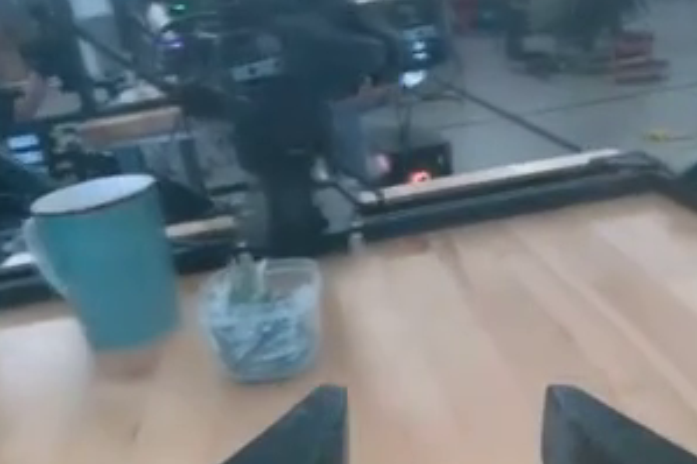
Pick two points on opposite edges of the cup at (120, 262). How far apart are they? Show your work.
True size ~ 9.5 cm
Opposite edges: (48, 279), (168, 251)
Apparent size = sqrt((168 - 48)**2 + (279 - 251)**2) = 123 px
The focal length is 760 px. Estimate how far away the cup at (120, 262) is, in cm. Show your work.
Depth = focal length * true size / apparent size = 760 * 9.5 / 123 = 58.7 cm
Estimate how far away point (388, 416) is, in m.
0.46
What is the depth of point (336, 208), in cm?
77.9
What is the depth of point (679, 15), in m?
4.50
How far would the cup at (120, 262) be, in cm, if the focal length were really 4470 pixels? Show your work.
Depth = focal length * true size / apparent size = 4470 * 9.5 / 123 = 345.2 cm
